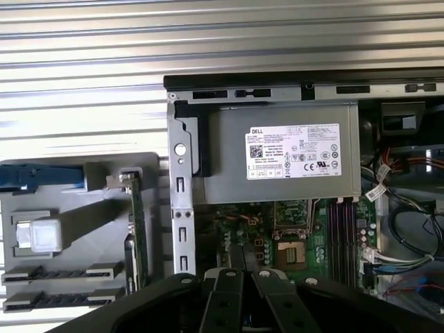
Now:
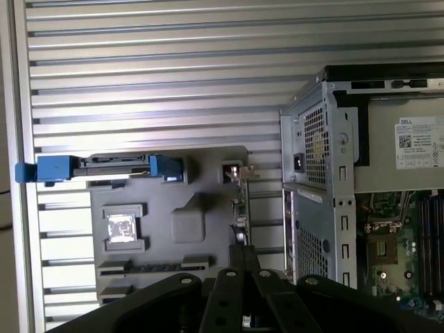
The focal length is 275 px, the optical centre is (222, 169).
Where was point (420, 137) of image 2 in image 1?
[271, 146]
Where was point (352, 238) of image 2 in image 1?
[191, 250]
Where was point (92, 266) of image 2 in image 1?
[3, 272]
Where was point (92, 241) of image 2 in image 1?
[3, 247]
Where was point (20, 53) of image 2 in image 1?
out of view
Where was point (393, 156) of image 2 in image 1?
[243, 166]
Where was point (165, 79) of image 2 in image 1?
[75, 85]
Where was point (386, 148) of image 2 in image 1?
[236, 158]
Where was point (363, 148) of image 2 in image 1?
[203, 158]
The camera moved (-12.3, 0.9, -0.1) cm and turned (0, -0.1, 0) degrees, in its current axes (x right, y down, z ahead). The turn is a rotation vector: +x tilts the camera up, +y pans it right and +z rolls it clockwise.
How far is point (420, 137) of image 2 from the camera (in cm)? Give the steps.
In image 1: (271, 146)
Lens distortion: small
Without the rotation = (271, 146) rotated by (0, 0.1, 0) degrees = (271, 146)
Parallax in x = 271 - 420 = -149 px
Pixels from centre = 271 - 222 = 49 px
Depth = (focal length * move right - pixels from centre * move ahead) / parallax = (275 * (-12.3) - 49 * (-0.1)) / (-149) = (-3382.5 - (-4.9)) / (-149) = -3377.6 / (-149) = 22.7 cm
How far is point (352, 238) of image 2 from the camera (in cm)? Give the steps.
In image 1: (191, 250)
Lens distortion: small
Without the rotation = (191, 250) rotated by (0, 0.1, 0) degrees = (191, 250)
Parallax in x = 191 - 352 = -161 px
Pixels from centre = 191 - 222 = -31 px
Depth = (focal length * move right - pixels from centre * move ahead) / parallax = (275 * (-12.3) - (-31) * (-0.1)) / (-161) = (-3382.5 - 3.1) / (-161) = -3385.6 / (-161) = 21.0 cm
